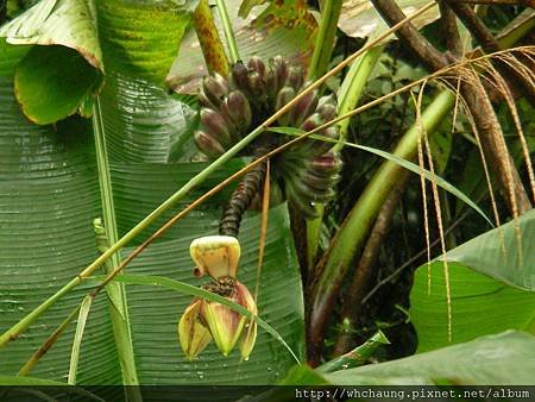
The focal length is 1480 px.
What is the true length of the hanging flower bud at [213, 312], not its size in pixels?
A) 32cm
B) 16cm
B) 16cm
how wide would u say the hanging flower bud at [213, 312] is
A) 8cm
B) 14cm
A) 8cm
